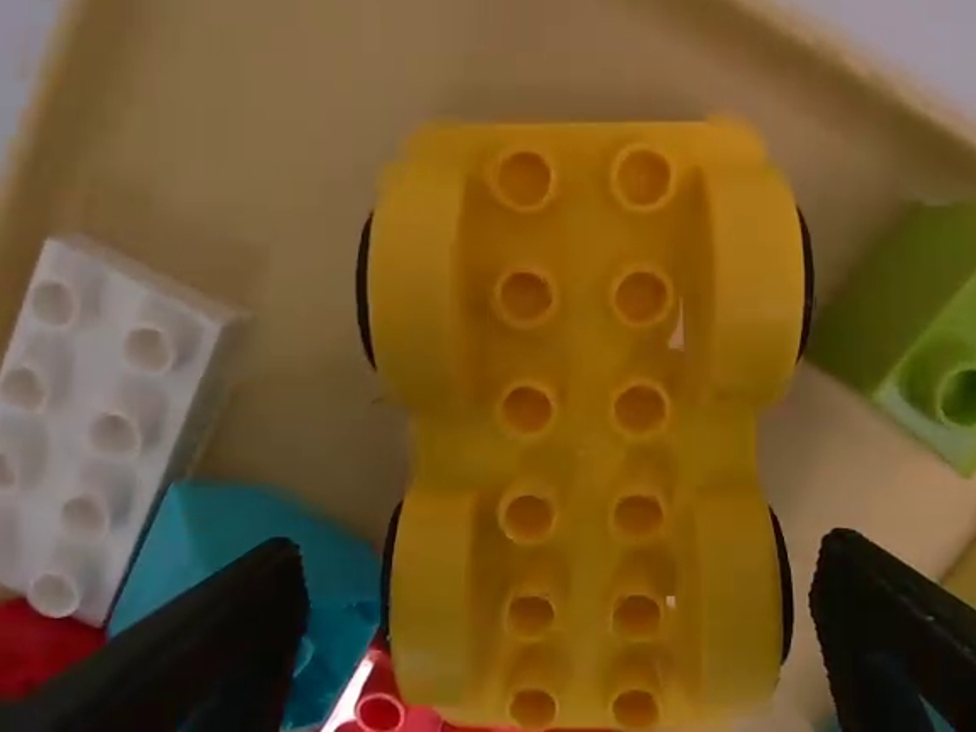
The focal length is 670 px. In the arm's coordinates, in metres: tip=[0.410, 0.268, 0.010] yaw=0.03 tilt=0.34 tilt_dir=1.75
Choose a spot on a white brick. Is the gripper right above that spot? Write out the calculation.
White brick: pixel (102, 425)
Where the gripper would land: (561, 571)
Error right in the image ≈ -0.079 m
Error up in the image ≈ 0.017 m
Image right, in the arm's axes = (cos(yaw), sin(yaw)) = (cos(0.03), sin(0.03)) = (1.000, 0.030)
Image up, in the arm's axes = (-sin(yaw), cos(yaw)) = (-0.030, 1.000)
Move = error right * image right + error up * image up = -0.079 * (1.000, 0.030) + 0.017 * (-0.030, 1.000) = (-0.080, 0.015) m
Goal = tip + move = (0.410, 0.268) + (-0.080, 0.015) = (0.330, 0.283) m
Length of the move = sqrt((-0.080)^2 + 0.015^2) = 0.081 m
Lined up (within 0.02 m)? 0.081 >= 0.02, so no
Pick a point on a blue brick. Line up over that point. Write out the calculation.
Blue brick: pixel (218, 532)
Where the gripper would land: (561, 571)
Error right in the image ≈ -0.058 m
Error up in the image ≈ 0.000 m
Image right, in the arm's axes = (cos(yaw), sin(yaw)) = (cos(0.03), sin(0.03)) = (1.000, 0.030)
Image up, in the arm's axes = (-sin(yaw), cos(yaw)) = (-0.030, 1.000)
Move = error right * image right + error up * image up = -0.058 * (1.000, 0.030) + 0.000 * (-0.030, 1.000) = (-0.058, -0.002) m
Goal = tip + move = (0.410, 0.268) + (-0.058, -0.002) = (0.352, 0.266) m
Length of the move = sqrt((-0.058)^2 + (-0.002)^2) = 0.058 m
Already lined up (within 0.02 m)? 0.058 >= 0.02, so no
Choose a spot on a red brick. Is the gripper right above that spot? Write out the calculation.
Red brick: pixel (384, 707)
Where the gripper would land: (561, 571)
Error right in the image ≈ -0.035 m
Error up in the image ≈ -0.039 m
Image right, in the arm's axes = (cos(yaw), sin(yaw)) = (cos(0.03), sin(0.03)) = (1.000, 0.030)
Image up, in the arm's axes = (-sin(yaw), cos(yaw)) = (-0.030, 1.000)
Move = error right * image right + error up * image up = -0.035 * (1.000, 0.030) + (-0.039) * (-0.030, 1.000) = (-0.034, -0.040) m
Goal = tip + move = (0.410, 0.268) + (-0.034, -0.040) = (0.376, 0.228) m
Length of the move = sqrt((-0.034)^2 + (-0.040)^2) = 0.052 m
Lined up (within 0.02 m)? 0.052 >= 0.02, so no
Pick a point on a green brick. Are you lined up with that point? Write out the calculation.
Green brick: pixel (959, 333)
Where the gripper would land: (561, 571)
Error right in the image ≈ 0.056 m
Error up in the image ≈ 0.033 m
Image right, in the arm's axes = (cos(yaw), sin(yaw)) = (cos(0.03), sin(0.03)) = (1.000, 0.030)
Image up, in the arm's axes = (-sin(yaw), cos(yaw)) = (-0.030, 1.000)
Move = error right * image right + error up * image up = 0.056 * (1.000, 0.030) + 0.033 * (-0.030, 1.000) = (0.055, 0.035) m
Goal = tip + move = (0.410, 0.268) + (0.055, 0.035) = (0.465, 0.303) m
Length of the move = sqrt(0.055^2 + 0.035^2) = 0.065 m
Lined up (within 0.02 m)? 0.065 >= 0.02, so no
